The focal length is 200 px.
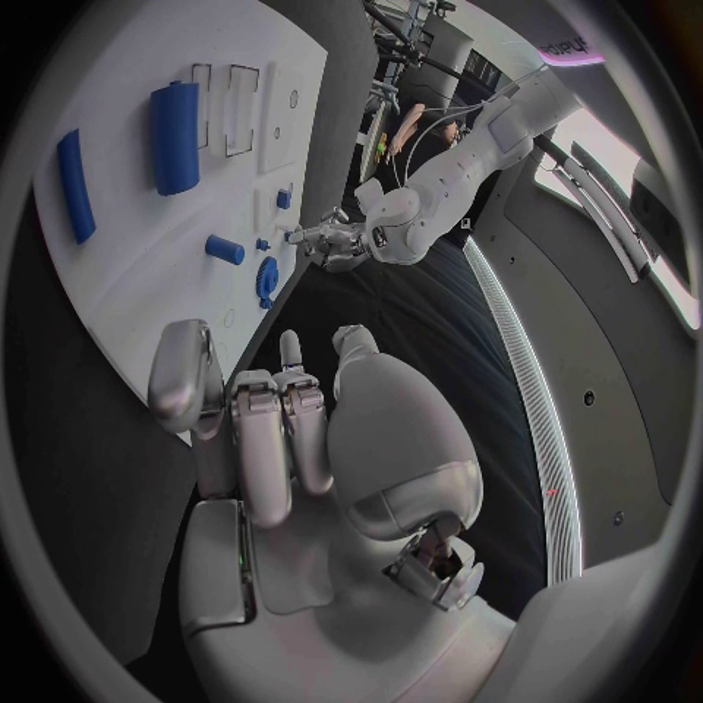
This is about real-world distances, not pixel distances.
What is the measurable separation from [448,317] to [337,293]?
32.70 inches

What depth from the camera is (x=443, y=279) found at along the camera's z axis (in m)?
1.663

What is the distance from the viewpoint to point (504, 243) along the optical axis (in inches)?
67.65

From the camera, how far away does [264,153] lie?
0.174m

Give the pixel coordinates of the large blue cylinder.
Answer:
[175,136]

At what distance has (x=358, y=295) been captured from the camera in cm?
106.0

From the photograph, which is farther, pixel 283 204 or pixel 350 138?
pixel 350 138

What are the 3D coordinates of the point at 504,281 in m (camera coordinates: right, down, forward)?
(1.685, -0.580, 1.641)

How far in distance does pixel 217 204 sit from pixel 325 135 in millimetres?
325

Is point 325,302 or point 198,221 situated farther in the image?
point 325,302

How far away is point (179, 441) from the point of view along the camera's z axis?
0.643 ft

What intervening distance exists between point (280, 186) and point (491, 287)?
2.408 m

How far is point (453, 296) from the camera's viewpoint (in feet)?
4.992

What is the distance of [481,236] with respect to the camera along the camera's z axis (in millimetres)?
2262

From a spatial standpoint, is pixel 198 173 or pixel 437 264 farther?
pixel 437 264

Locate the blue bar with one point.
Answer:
[73, 186]

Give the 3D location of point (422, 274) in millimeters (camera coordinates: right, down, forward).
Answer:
(641, -503, 1522)

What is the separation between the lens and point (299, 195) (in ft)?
1.053

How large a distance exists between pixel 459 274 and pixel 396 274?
1.125m
